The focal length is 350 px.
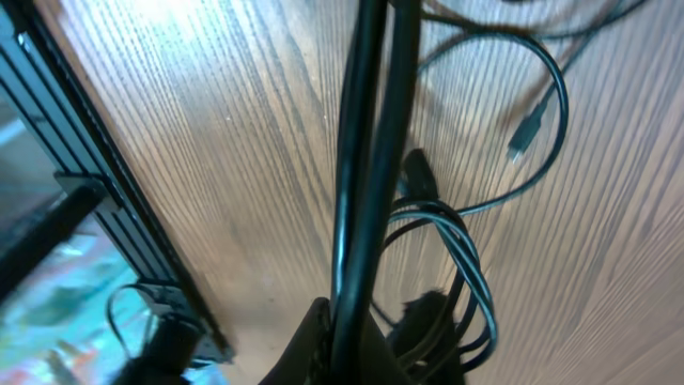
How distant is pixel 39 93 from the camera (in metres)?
0.281

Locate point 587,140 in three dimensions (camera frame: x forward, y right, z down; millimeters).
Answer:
(256, 182, -39)

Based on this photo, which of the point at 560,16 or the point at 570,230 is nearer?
the point at 560,16

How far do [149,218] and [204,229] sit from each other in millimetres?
61

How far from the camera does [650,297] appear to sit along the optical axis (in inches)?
14.18

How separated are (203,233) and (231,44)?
0.757 ft

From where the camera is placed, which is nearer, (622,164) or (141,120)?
(622,164)

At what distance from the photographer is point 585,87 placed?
231mm

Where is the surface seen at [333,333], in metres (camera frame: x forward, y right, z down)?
(0.069, -0.002, 0.028)

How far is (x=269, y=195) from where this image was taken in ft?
1.127

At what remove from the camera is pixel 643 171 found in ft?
0.872

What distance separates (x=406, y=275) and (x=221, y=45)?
29.5cm

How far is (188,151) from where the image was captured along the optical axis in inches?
12.70

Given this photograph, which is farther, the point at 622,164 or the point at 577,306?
the point at 577,306

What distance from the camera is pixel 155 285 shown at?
45.2 cm

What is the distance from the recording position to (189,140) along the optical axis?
314 millimetres

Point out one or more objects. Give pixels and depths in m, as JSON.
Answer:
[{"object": "small plug", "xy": [525, 135], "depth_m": 0.261}, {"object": "black frame rail", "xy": [64, 160], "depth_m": 0.328}]
